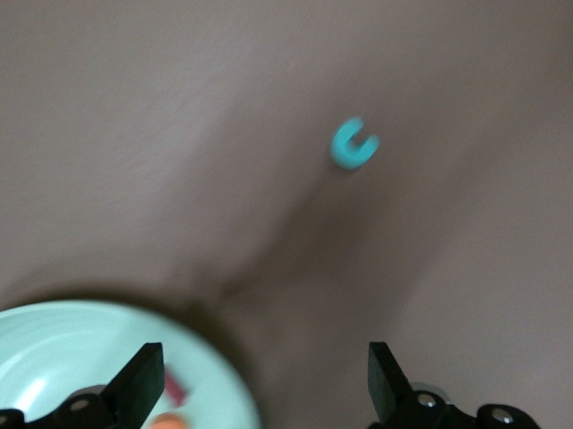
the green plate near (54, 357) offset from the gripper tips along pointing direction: 1.3 inches
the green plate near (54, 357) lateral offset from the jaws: 4.9 inches left
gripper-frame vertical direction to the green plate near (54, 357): down
